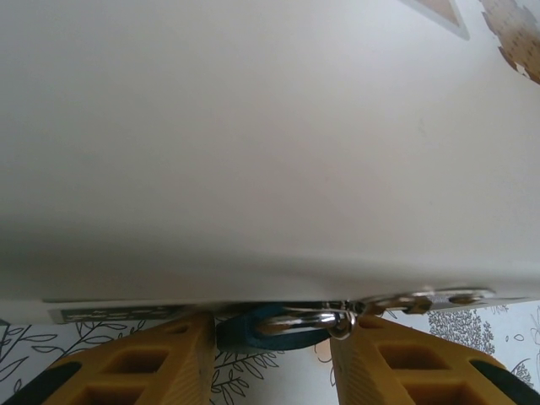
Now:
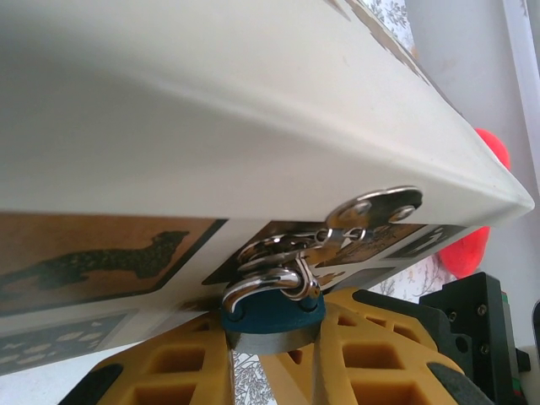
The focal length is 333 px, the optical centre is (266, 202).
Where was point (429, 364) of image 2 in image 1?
on the gripper
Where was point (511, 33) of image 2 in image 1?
out of view
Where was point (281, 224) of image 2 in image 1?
moved
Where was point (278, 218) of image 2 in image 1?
moved
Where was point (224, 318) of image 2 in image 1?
on the gripper
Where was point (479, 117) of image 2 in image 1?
out of view
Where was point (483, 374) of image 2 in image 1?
out of view
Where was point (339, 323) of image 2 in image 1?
on the gripper
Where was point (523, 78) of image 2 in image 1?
out of view
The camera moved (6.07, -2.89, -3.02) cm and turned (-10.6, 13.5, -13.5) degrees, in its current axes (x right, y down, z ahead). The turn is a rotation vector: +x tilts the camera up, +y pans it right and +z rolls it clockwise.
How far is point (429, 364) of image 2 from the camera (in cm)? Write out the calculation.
Same point in image 1: it moves with the camera, so can't triangulate
Depth ~ 6.2 cm
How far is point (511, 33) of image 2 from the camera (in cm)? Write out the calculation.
Same point in image 1: out of view, so can't triangulate
Depth ~ 52.3 cm
